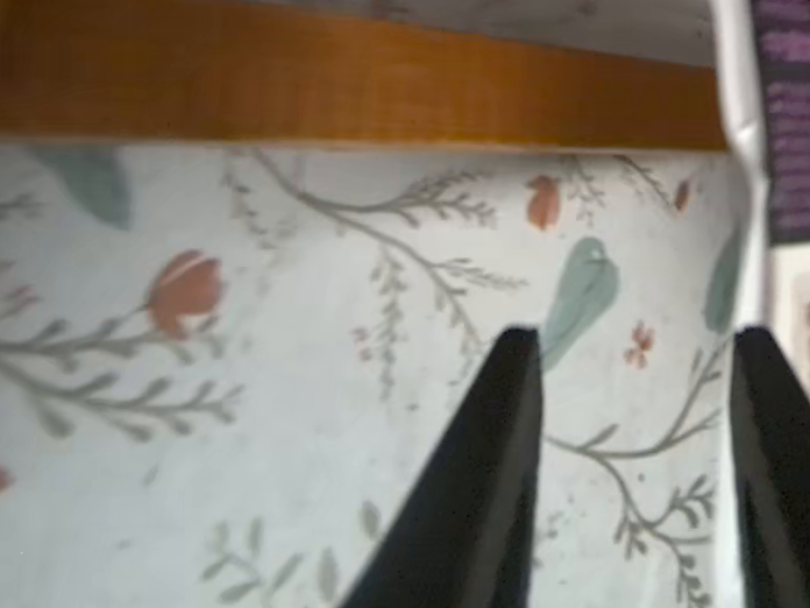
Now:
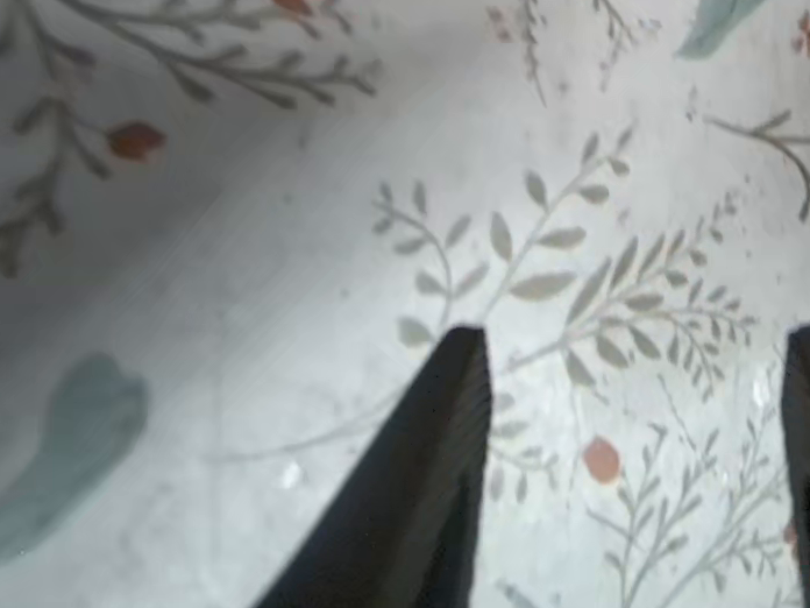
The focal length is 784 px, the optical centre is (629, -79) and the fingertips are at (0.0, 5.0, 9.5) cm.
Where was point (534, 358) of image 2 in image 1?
out of view
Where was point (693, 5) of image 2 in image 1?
[542, 318]
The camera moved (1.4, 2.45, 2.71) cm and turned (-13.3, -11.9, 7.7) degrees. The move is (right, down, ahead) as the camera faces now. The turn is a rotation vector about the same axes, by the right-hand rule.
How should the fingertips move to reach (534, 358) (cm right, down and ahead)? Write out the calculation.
Same point in image 1: out of view, so can't triangulate
Estimated depth ≈ 14.1 cm
Right of the camera ≈ -1.7 cm
Down from the camera ≈ 7.4 cm
From the fingertips = (right, down, depth) - fingertips = (-1.7, 7.4, 14.1) - (0.0, 5.0, 9.5) = (-1.7, 2.4, 4.6) cm
Between the fingers? no
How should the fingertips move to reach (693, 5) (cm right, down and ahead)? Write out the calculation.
Same point in image 1: (542, 318)
Lens distortion: small, but non-square pixels can throw off triangulation
Estimated depth ≈ 16.7 cm
Right of the camera = (x - centre x) * depth / focal length = (693 - 629) * 16.7 / 784 = 1.4 cm
Down from the camera = (y - centre y) * depth / focal length = (5 - (-79)) * 16.7 / 784 = 1.8 cm
From the fingertips = (right, down, depth) - fingertips = (1.4, 1.8, 16.7) - (0.0, 5.0, 9.5) = (1.4, -3.2, 7.2) cm
Between the fingers? no
